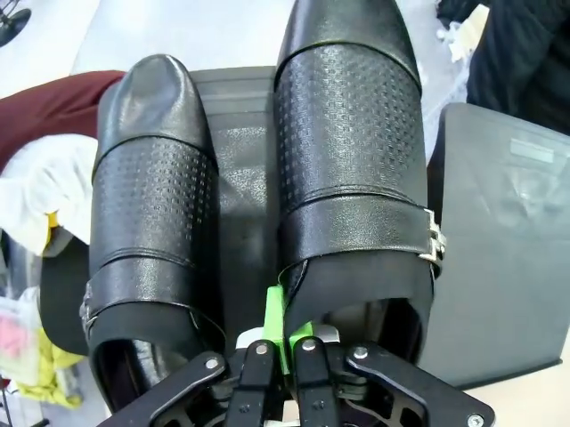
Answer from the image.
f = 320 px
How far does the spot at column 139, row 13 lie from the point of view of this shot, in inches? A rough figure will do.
53 in
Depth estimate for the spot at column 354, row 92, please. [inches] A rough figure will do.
6 in
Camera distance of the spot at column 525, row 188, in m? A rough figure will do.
0.24 m
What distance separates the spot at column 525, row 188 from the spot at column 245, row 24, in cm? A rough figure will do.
149 cm
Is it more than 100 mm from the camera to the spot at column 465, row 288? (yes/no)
yes
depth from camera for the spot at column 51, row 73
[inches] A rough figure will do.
50 in
